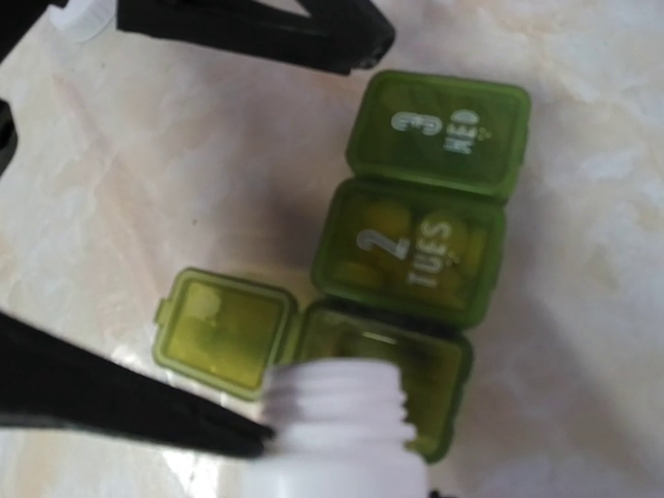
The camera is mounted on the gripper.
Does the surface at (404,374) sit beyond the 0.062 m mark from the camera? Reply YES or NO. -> YES
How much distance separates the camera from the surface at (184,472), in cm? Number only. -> 14.4
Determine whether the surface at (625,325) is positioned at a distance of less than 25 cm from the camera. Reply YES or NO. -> YES
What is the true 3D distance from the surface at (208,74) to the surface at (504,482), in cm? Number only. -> 15.8
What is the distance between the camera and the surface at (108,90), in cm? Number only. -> 19.6
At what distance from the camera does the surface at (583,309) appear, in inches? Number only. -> 4.8
